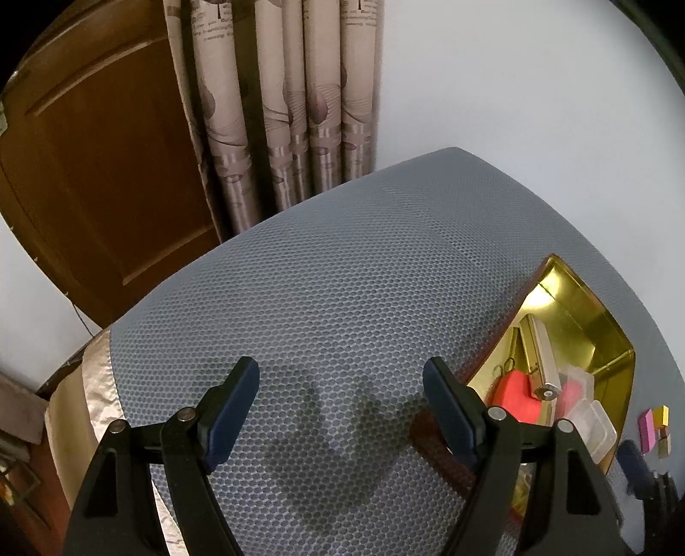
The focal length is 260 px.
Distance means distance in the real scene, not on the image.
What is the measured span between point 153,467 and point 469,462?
0.712ft

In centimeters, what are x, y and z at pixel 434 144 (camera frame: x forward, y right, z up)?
(48.9, 20.4, 30.1)

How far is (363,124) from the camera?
553mm

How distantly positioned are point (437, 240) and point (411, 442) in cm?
20.7

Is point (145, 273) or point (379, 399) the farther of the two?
point (145, 273)

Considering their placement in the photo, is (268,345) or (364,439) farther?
(268,345)

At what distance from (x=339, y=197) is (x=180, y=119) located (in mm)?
365

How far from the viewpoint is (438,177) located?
356 mm

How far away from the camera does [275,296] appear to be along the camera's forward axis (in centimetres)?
23.5

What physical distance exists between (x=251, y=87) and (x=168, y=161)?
0.763ft

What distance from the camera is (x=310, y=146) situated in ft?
1.94

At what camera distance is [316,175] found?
2.125ft

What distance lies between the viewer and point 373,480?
14.8 centimetres

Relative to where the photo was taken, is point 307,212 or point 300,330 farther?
point 307,212

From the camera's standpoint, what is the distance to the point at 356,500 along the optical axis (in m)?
0.14

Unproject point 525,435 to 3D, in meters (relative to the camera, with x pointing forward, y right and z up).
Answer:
(0.060, 0.061, -0.050)

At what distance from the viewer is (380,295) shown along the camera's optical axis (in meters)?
0.24
